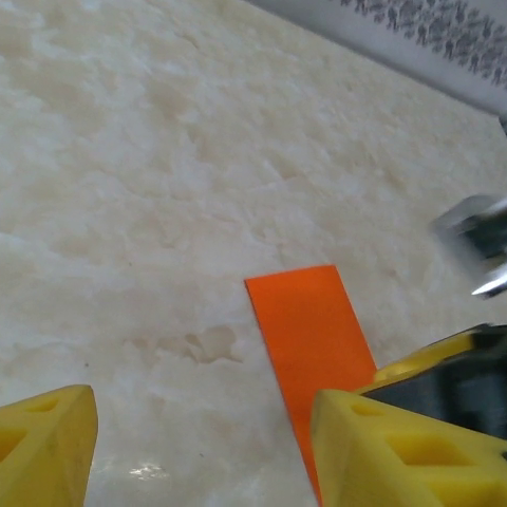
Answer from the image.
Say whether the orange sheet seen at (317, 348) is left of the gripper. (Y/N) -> N.
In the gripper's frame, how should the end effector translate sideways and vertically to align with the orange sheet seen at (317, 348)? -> 0.089 metres right, then 0.135 metres down.
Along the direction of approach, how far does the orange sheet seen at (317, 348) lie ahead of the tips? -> About 0.192 metres.
